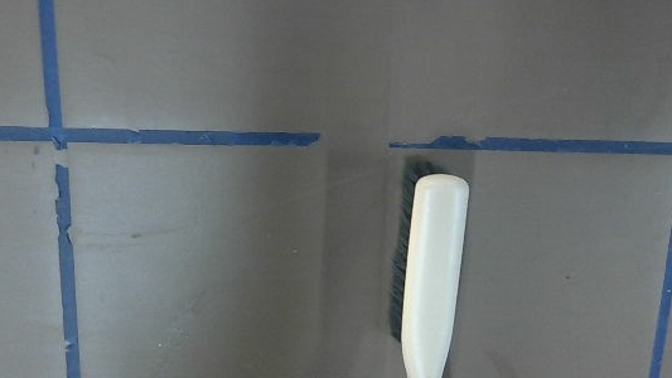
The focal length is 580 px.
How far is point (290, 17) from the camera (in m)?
0.415
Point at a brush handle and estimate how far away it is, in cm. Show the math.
Position in the image: (443, 195)
Endpoints: (402, 334), (451, 338)
Size in pixels = √((451 - 402)² + (338 - 334)²) = 49 px
Physical size ≈ 3.6 cm
Distance = focal length × physical size / size in pixels = 580 × 3.6 / 49 = 42.6 cm
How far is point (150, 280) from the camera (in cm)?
44.1
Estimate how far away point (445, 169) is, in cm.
45.4
